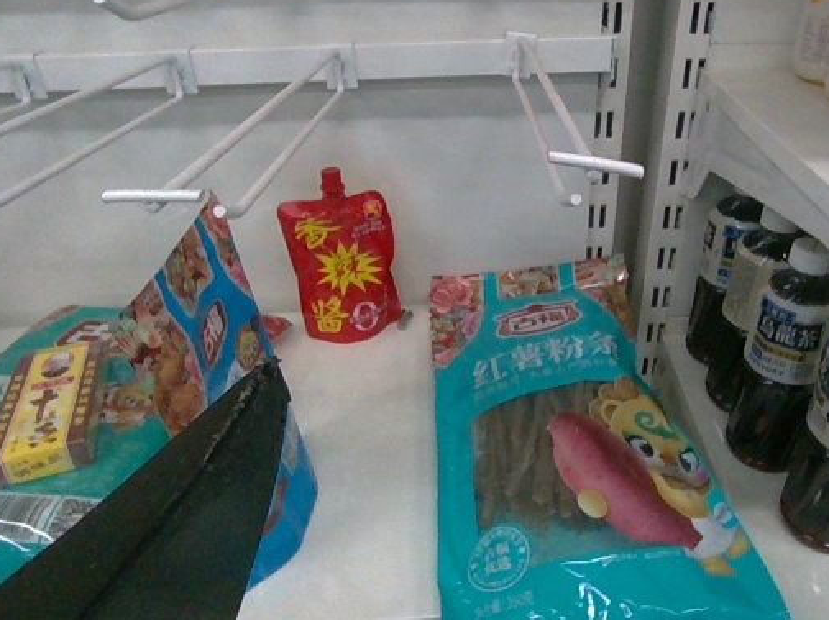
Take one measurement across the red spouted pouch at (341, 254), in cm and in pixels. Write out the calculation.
Physical span ≈ 9.1 cm
Endpoints: (295, 266), (392, 242)
Apparent span = √((392 − 295)² + (266 − 242)²) = 100 px
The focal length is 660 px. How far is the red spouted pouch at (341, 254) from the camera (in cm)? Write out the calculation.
Depth = focal length × physical span ÷ apparent span = 660 × 9.1 ÷ 100 = 60.1 cm
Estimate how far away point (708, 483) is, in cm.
44.7
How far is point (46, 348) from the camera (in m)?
0.529
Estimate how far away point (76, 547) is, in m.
0.064
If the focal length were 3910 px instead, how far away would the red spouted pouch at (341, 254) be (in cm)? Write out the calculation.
Depth = focal length × physical span ÷ apparent span = 3910 × 9.1 ÷ 100 = 355.8 cm
